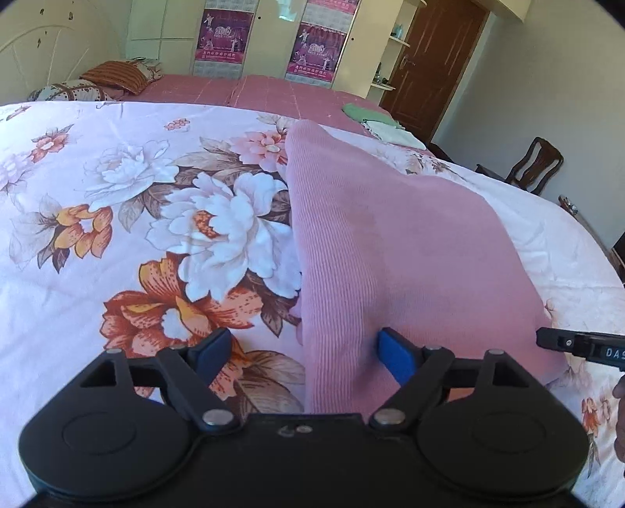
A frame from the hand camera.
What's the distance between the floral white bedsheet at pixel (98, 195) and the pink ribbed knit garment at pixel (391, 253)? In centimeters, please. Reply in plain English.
As the crow flies, the floral white bedsheet at pixel (98, 195) to the pink ribbed knit garment at pixel (391, 253) is 23.2 cm.

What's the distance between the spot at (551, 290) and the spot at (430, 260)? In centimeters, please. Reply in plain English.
In the real scene, the spot at (551, 290) and the spot at (430, 260) are separated by 25.1 cm, point to point.

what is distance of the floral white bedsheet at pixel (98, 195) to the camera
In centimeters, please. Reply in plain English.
From where the picture was taken, the floral white bedsheet at pixel (98, 195) is about 19.2 cm away.

